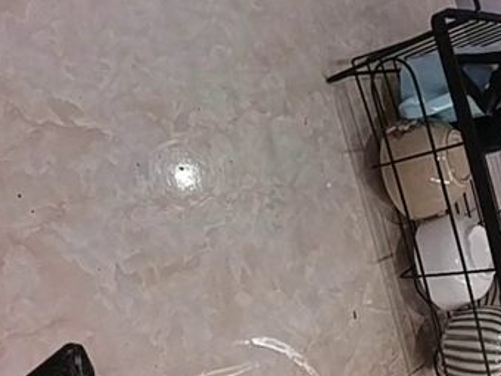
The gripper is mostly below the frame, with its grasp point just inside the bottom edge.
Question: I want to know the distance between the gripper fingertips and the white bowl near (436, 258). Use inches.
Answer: roughly 17.5 inches

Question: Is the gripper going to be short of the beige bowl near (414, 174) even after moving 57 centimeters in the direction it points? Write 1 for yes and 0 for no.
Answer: 0

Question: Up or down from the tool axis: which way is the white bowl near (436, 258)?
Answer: In the tool frame, the vertical direction toward the white bowl near (436, 258) is down.

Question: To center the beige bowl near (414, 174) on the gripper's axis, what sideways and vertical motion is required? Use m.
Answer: Move the gripper 0.106 meters to the right and 0.192 meters down.

